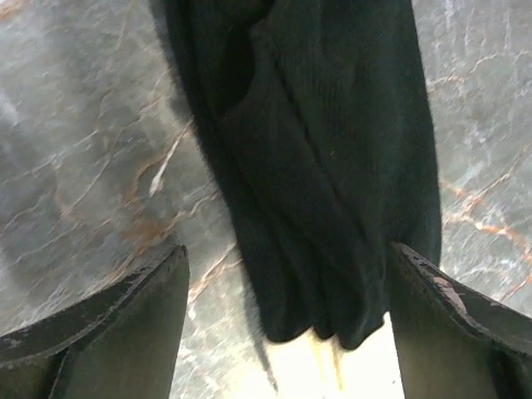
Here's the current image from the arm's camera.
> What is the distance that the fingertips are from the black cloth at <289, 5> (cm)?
Roughly 7 cm.
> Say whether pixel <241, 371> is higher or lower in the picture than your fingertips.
Lower.
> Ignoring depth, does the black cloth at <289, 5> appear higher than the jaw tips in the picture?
Yes.
